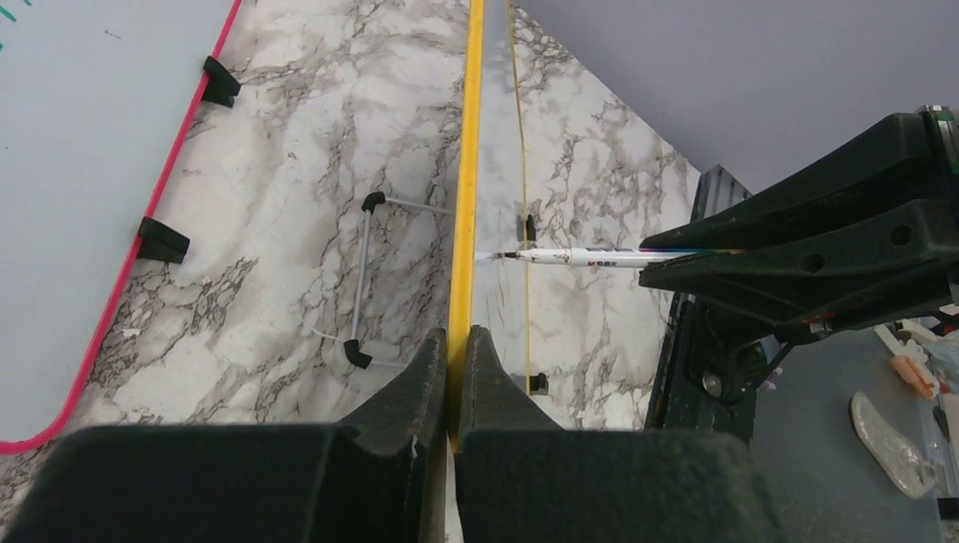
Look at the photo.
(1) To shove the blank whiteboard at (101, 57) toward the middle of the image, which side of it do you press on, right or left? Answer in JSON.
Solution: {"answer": "left"}
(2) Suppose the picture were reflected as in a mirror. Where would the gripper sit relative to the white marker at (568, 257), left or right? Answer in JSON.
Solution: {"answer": "right"}
